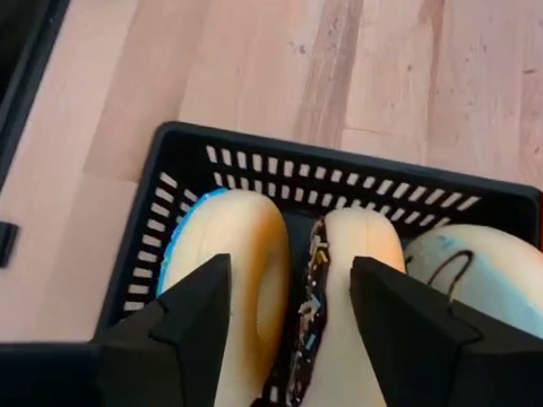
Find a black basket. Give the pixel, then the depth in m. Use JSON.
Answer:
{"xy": [173, 180], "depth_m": 0.167}

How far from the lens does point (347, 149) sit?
20.1 centimetres

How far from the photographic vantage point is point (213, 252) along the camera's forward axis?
11.5 centimetres

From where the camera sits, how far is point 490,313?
109mm

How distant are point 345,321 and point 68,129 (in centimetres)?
18.7

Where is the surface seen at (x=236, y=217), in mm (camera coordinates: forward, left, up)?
(123, 12, -5)

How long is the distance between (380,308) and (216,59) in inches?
6.98

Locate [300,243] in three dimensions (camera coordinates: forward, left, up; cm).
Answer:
(18.8, -1.4, -2.0)

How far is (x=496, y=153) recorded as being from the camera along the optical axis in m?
0.198

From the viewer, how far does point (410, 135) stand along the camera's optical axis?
202 millimetres

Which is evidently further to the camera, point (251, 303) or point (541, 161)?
point (541, 161)

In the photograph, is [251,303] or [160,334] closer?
[160,334]

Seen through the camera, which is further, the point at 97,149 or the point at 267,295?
the point at 97,149

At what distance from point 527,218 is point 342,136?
9.5cm

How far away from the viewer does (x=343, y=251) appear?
0.118m

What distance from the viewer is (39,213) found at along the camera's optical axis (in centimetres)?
19.7

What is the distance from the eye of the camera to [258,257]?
12.3cm

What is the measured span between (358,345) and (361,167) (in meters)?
0.068
